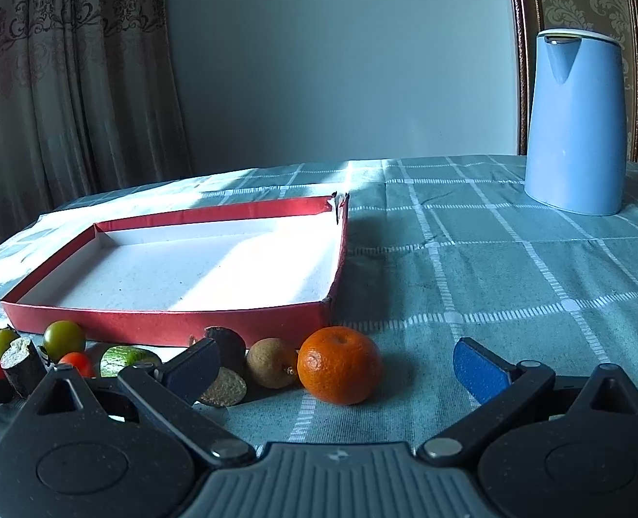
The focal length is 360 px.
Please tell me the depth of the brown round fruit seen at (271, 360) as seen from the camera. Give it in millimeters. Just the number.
187

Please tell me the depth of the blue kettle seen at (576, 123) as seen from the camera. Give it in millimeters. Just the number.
328

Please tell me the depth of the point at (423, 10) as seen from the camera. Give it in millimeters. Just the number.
858

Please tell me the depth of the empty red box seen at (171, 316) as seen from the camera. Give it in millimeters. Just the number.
215

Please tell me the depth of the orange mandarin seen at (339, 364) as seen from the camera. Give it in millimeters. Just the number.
168

